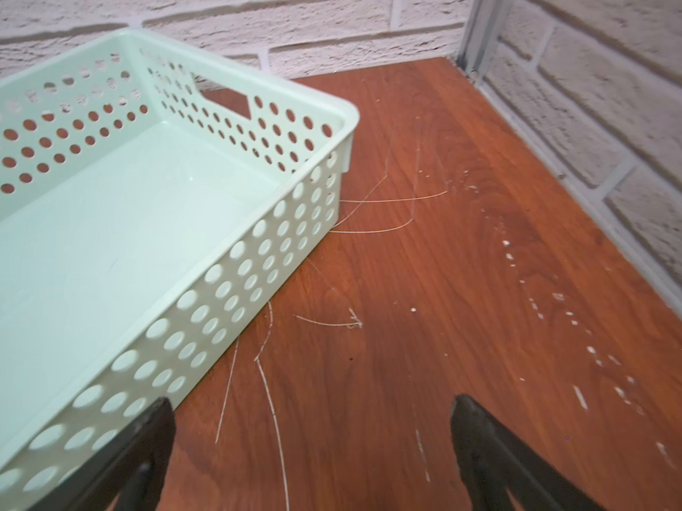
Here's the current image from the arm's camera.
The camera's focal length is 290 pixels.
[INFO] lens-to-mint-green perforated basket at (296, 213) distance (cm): 16
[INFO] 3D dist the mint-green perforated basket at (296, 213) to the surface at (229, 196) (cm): 12
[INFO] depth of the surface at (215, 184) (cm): 25
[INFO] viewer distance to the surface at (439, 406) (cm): 16
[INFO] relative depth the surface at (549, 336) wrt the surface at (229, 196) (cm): -6
